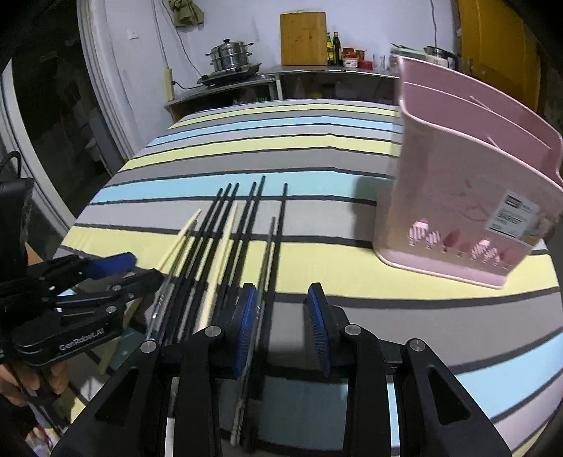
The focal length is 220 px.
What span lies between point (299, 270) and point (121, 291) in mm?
134

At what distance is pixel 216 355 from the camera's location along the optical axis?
0.224 ft

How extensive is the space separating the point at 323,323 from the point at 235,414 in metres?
0.09

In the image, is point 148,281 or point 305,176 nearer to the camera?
point 148,281

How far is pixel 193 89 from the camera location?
115.3cm

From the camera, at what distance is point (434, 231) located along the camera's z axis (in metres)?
0.12

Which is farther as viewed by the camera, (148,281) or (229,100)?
(229,100)

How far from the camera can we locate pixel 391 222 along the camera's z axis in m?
0.13

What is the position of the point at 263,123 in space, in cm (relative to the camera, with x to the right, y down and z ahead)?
(-3.2, -22.0, 38.0)

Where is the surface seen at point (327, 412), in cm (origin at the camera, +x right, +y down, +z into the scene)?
(2.8, 10.2, 9.3)

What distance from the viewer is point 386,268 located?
15.1 centimetres

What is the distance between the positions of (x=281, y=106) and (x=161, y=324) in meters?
0.50

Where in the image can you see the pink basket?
(468,197)

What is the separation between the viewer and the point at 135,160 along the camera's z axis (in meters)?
0.39

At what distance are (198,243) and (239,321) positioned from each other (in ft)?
0.42

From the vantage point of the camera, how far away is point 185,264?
0.18m

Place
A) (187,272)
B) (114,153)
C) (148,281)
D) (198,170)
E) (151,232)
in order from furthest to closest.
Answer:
1. (114,153)
2. (198,170)
3. (151,232)
4. (187,272)
5. (148,281)

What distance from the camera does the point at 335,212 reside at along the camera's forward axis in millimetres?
195
